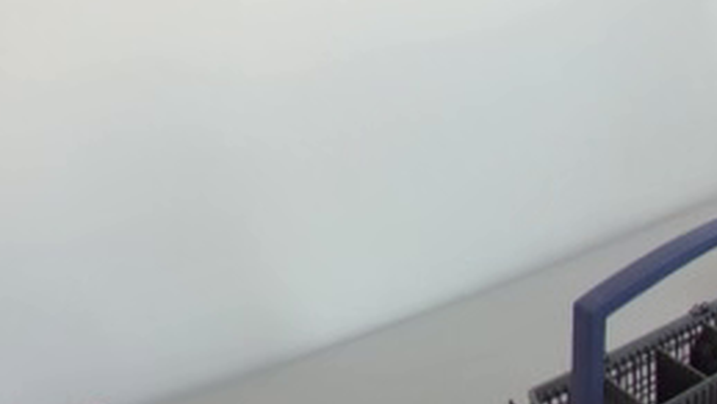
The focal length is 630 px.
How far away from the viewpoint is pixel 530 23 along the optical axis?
80.9cm

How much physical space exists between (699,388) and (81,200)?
0.655m

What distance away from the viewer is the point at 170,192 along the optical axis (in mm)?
719

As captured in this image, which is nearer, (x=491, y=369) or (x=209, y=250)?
(x=491, y=369)

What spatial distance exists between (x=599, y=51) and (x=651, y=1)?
0.457 feet

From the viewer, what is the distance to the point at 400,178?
0.794 metres

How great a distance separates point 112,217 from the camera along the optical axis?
70.4 centimetres

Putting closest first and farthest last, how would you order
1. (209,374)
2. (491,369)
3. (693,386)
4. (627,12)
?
(693,386), (491,369), (209,374), (627,12)

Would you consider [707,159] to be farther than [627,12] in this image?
Yes

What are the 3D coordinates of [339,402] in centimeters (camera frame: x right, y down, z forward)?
(-1.9, 21.7, 65.7)

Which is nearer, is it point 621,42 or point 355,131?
point 355,131

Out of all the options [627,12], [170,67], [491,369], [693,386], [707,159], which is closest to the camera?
[693,386]

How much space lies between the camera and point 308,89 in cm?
74.5

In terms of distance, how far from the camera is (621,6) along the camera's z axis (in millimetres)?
843

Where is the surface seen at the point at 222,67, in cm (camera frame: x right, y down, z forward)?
(-15.6, -15.9, 71.2)

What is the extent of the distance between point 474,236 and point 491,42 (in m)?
0.259

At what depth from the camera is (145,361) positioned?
0.742 m

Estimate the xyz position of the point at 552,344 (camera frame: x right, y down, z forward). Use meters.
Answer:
(0.215, 0.152, 0.655)

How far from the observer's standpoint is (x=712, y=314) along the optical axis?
0.421m

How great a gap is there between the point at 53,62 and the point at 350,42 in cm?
35.3

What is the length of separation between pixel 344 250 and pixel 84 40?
0.410m

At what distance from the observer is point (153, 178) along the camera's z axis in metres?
0.711

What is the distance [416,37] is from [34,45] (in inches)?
18.19
